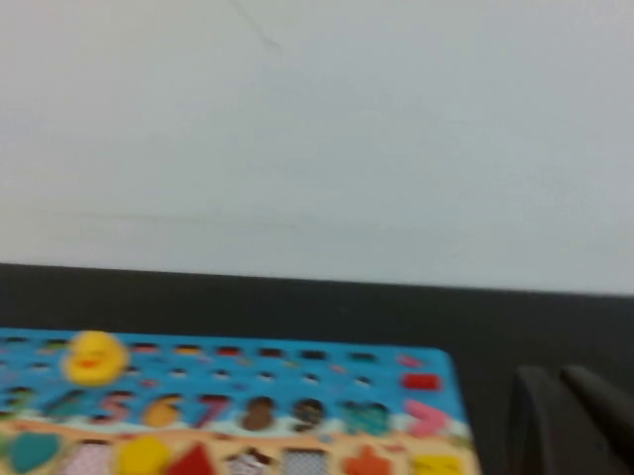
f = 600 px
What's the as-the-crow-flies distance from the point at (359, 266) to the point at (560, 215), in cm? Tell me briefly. Somewhere around 23.3 cm.
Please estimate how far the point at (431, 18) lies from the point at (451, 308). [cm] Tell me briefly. My estimate is 31.0 cm.
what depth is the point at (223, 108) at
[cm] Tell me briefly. Maybe 61.4 cm.
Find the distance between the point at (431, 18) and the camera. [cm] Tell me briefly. Depth: 57.1 cm.
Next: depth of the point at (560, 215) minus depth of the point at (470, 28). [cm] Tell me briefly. by 10.3 cm
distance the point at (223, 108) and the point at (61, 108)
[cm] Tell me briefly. 16.5 cm or so.
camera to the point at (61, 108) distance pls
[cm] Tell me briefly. Its depth is about 61.6 cm.
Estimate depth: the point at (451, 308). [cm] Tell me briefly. It's roughly 67.8 cm from the lens.
